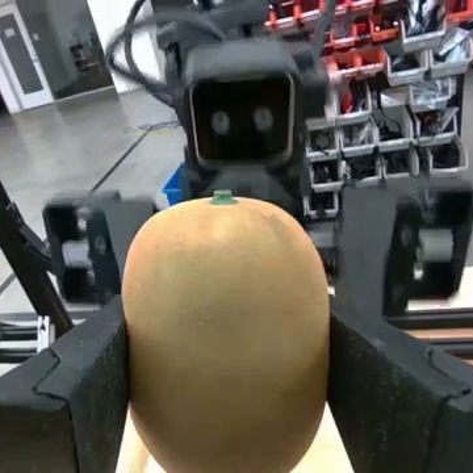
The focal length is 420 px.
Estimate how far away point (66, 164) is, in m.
4.416
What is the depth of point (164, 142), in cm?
447.1
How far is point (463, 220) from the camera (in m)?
0.172
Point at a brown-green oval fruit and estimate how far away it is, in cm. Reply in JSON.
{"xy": [225, 333], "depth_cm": 8.1}
